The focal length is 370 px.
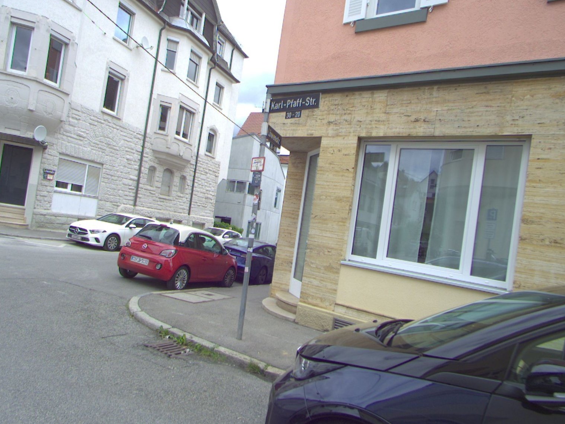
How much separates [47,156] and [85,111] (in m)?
2.60

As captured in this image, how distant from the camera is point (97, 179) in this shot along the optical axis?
54.6 feet

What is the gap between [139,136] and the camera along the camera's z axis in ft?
61.1

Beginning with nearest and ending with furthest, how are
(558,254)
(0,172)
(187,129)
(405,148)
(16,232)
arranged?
(558,254)
(405,148)
(16,232)
(0,172)
(187,129)

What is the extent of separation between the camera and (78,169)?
1576 centimetres

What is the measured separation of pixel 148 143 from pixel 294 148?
1395cm

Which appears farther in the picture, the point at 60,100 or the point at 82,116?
the point at 82,116

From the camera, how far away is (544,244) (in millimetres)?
4778

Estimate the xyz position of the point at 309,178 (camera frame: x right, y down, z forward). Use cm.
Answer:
(55, -66, 765)

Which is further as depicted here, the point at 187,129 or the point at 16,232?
the point at 187,129

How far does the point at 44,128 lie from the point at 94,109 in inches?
108

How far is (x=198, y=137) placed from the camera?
23.1 meters

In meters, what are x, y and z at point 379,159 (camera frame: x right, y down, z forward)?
(1.67, -0.88, 6.49)

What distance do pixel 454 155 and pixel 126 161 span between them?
53.1 feet

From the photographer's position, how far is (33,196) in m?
13.8

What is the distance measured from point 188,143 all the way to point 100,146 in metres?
5.48

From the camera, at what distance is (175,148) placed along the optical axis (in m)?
20.2

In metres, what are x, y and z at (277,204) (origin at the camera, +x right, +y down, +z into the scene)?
(-0.65, -0.90, 46.88)

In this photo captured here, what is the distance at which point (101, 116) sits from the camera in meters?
16.4

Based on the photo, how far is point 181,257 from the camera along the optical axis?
26.6 ft

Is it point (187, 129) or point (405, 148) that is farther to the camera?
point (187, 129)

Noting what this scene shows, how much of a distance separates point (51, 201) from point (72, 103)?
160 inches

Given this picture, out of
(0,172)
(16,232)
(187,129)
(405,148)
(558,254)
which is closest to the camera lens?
(558,254)
